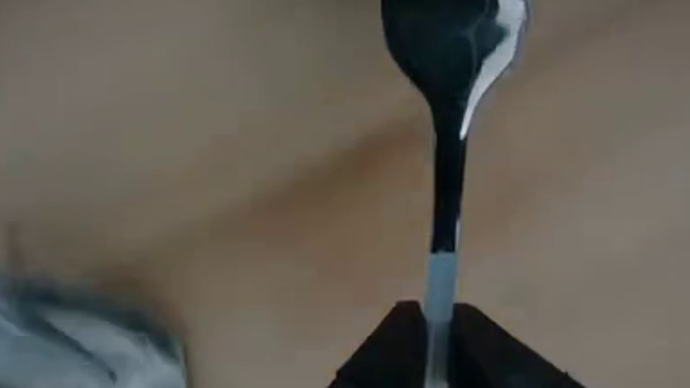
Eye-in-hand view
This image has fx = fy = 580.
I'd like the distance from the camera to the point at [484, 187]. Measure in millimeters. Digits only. 151
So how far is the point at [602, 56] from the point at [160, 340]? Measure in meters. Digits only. 0.136
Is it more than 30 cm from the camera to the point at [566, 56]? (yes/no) no
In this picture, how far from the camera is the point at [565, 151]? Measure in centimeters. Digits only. 15.0
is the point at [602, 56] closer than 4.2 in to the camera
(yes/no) no
